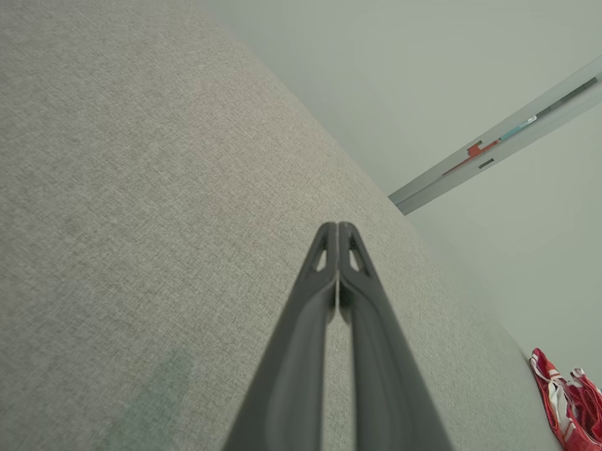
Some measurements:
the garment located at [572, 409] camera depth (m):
0.47
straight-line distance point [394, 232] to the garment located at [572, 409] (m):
0.47
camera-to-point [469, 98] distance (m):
0.61
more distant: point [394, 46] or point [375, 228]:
point [394, 46]
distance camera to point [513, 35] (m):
0.52
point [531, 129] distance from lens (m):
0.60
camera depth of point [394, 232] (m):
0.39
